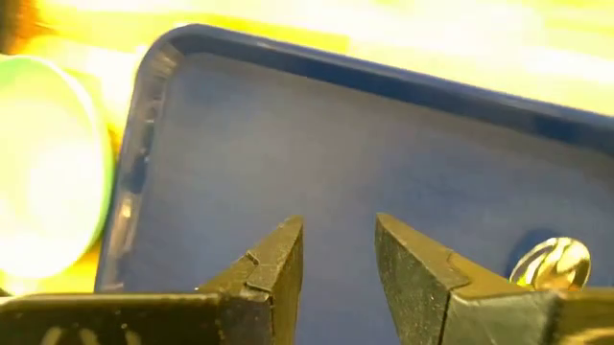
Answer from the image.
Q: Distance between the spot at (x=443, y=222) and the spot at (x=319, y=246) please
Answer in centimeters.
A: 11 cm
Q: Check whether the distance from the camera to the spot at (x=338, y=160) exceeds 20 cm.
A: yes
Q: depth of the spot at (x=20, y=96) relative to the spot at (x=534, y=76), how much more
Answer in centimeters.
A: 15 cm
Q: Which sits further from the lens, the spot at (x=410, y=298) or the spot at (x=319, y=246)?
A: the spot at (x=319, y=246)
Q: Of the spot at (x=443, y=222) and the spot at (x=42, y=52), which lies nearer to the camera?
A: the spot at (x=443, y=222)
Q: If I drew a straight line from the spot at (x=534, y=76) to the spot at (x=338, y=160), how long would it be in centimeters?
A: 16 cm
